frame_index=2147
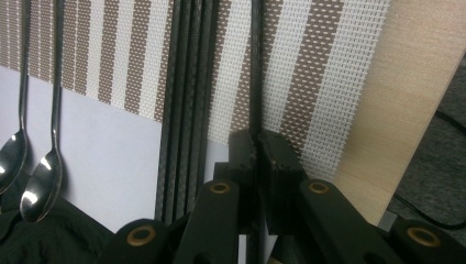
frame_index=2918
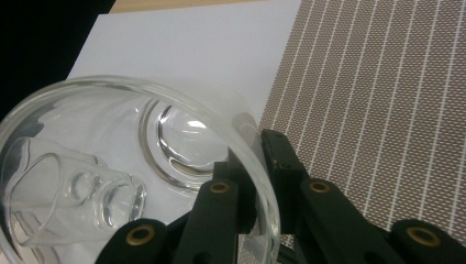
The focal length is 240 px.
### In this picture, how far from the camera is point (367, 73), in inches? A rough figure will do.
7 in.

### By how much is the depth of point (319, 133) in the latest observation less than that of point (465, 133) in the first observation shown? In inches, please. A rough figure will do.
16 in.

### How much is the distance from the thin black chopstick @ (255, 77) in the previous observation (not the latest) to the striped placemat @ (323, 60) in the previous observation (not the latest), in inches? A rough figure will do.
1 in.

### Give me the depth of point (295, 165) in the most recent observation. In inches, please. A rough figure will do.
3 in.

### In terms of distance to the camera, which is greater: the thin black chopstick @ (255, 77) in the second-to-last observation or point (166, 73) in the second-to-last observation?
Point (166, 73) in the second-to-last observation.

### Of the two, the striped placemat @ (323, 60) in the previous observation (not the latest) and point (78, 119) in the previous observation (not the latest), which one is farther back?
Point (78, 119) in the previous observation (not the latest).

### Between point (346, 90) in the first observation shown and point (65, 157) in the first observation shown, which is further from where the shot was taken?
Point (65, 157) in the first observation shown.

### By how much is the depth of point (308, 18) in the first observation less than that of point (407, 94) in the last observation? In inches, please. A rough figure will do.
2 in.

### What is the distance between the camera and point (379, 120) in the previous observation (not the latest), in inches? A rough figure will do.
4 in.

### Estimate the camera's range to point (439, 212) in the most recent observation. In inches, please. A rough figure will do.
5 in.

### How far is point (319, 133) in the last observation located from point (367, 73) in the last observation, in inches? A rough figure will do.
2 in.

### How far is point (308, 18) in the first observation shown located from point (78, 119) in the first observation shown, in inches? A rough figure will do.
6 in.

